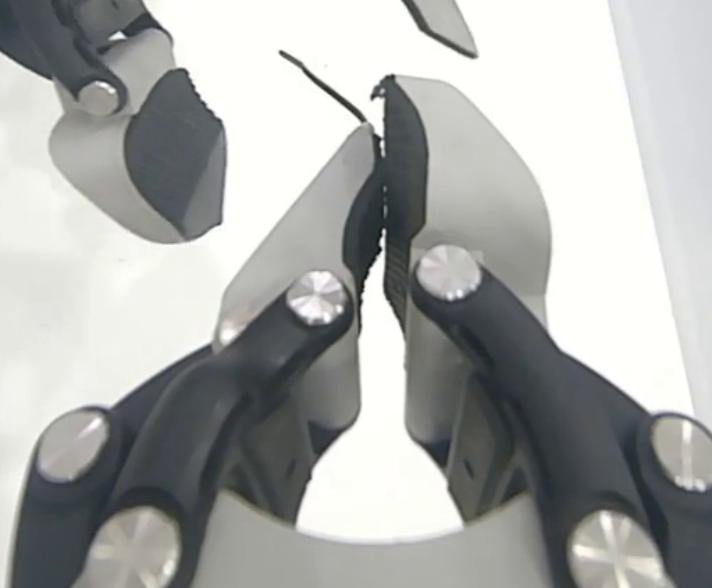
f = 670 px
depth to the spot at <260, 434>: 8.5 centimetres
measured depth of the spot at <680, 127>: 159.0 centimetres
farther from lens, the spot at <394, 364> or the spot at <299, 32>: The spot at <394, 364>
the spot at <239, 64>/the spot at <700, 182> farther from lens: The spot at <700, 182>
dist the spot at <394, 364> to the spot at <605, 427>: 32.8 centimetres
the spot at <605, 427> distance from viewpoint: 7.3 centimetres
